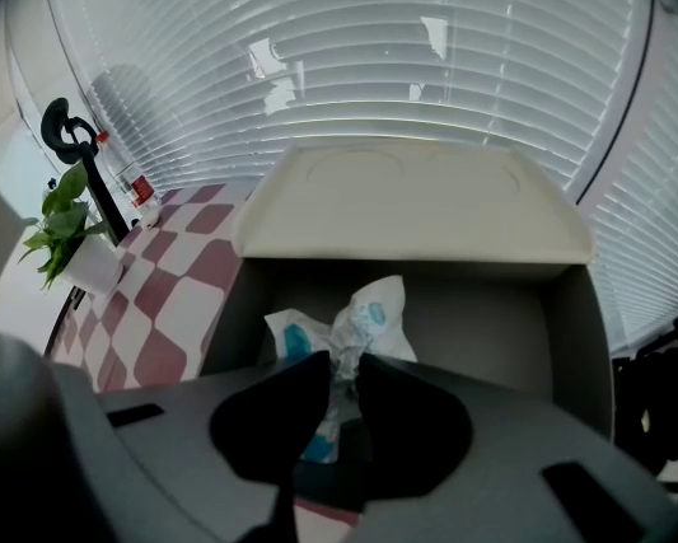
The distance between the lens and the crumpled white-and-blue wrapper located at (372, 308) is 110mm.
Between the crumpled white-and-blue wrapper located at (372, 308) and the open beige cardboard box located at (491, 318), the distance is 105mm.
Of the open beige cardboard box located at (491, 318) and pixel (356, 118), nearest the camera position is the open beige cardboard box located at (491, 318).
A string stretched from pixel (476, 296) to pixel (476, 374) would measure 62mm.
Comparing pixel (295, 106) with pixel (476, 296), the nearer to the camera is pixel (476, 296).
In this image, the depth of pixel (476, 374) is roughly 110mm.
